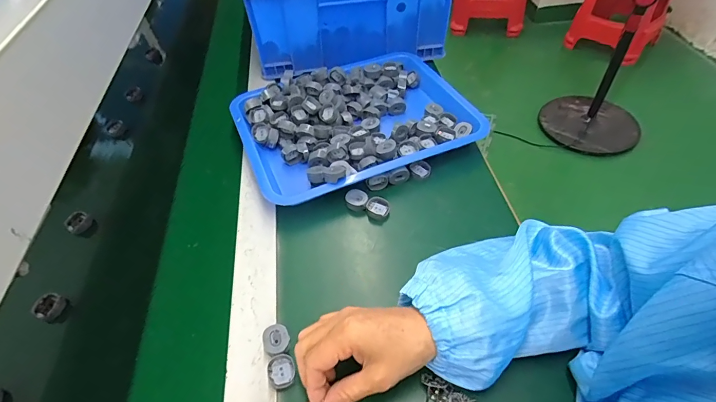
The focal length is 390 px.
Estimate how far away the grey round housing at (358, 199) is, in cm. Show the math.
Opposite edges: (344, 198), (368, 198)
Actual size: about 3.1 cm
Size in pixels = 368 - 344 = 24 px
Distance = focal length * actual size / size in pixels = 390 * 3.1 / 24 = 50.4 cm
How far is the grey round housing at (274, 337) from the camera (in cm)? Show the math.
Opposite edges: (275, 323), (275, 355)
Actual size: about 3.2 cm
Size in pixels = 355 - 323 = 32 px
Distance = focal length * actual size / size in pixels = 390 * 3.2 / 32 = 39.0 cm
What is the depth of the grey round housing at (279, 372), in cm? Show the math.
Opposite edges: (281, 353), (281, 389)
Actual size: about 3.4 cm
Size in pixels = 389 - 353 = 36 px
Distance = focal length * actual size / size in pixels = 390 * 3.4 / 36 = 36.8 cm
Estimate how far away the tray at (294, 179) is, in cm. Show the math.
Opposite edges: (257, 184), (476, 107)
Actual size: about 34.9 cm
Size in pixels = sqrt((476 - 257)^2 + (184 - 107)^2) = 232 px
Distance = focal length * actual size / size in pixels = 390 * 34.9 / 232 = 58.7 cm
